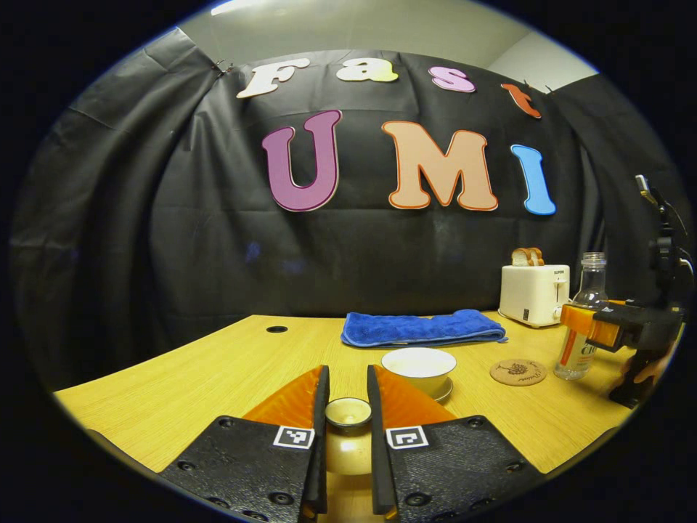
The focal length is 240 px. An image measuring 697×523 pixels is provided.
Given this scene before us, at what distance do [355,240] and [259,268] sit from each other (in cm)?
29.3

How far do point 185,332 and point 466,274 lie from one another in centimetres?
85.0

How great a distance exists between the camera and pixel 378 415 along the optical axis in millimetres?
83

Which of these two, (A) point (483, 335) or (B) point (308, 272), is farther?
(B) point (308, 272)

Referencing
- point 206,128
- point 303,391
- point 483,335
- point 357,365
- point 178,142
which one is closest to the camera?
point 303,391

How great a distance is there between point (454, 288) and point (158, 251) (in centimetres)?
85.2

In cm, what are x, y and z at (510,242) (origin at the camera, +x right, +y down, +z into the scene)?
(48.6, -6.7, 57.3)

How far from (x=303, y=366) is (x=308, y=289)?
1.113 ft

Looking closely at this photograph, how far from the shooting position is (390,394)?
0.343ft

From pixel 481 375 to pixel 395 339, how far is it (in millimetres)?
174

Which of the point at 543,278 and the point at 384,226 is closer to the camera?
the point at 543,278

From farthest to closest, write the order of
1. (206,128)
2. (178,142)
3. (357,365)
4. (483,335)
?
(206,128), (178,142), (483,335), (357,365)

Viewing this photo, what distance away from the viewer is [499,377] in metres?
0.231

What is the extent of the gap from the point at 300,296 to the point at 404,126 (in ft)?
2.092

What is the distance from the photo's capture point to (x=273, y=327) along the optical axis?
0.550m

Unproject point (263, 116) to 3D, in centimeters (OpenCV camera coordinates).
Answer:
(-28.7, -55.9, 60.4)

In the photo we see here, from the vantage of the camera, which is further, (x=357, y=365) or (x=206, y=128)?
(x=206, y=128)

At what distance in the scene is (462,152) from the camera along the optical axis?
55.6 cm

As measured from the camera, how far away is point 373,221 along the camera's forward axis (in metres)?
0.600

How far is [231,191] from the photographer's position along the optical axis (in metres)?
0.620

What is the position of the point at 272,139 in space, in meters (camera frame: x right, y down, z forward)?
(-0.229, -0.421, 0.590)

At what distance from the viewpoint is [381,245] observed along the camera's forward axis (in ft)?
1.995

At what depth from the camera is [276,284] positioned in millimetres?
651
